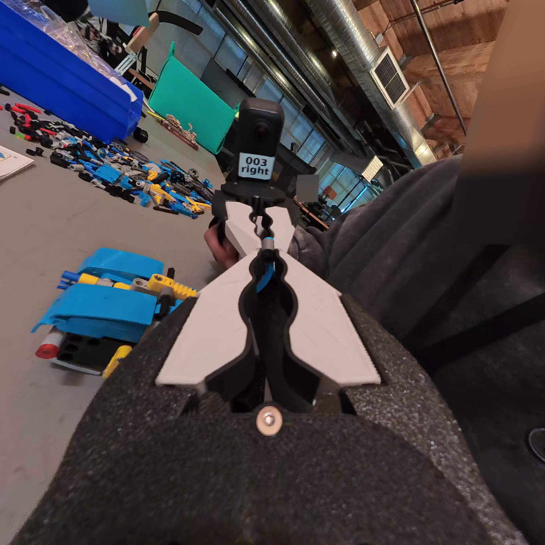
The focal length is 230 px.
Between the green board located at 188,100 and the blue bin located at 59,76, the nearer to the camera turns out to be the blue bin.
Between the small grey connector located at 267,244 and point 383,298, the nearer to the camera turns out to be the small grey connector located at 267,244.
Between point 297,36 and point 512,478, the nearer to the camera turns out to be point 512,478.
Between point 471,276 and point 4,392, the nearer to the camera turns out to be point 4,392.
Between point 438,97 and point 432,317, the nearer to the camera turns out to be point 432,317.
